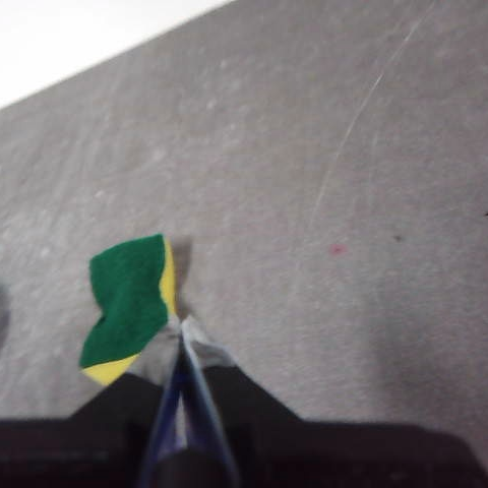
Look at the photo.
1. Locate the cloth with one point. Don't guess: give "null" if it isn't shown.
(128, 303)
